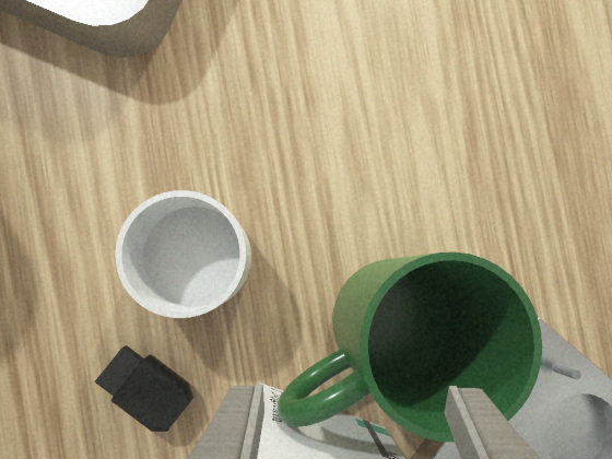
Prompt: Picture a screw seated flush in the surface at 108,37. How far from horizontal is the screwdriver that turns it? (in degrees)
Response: 0

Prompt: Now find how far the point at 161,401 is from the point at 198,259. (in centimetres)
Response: 7

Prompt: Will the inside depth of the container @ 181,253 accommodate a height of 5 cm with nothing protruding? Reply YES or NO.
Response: NO

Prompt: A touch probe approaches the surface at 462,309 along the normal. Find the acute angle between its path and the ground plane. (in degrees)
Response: 0

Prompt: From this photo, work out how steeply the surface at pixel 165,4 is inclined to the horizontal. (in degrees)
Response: 90

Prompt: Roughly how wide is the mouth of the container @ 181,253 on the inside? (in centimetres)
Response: 5

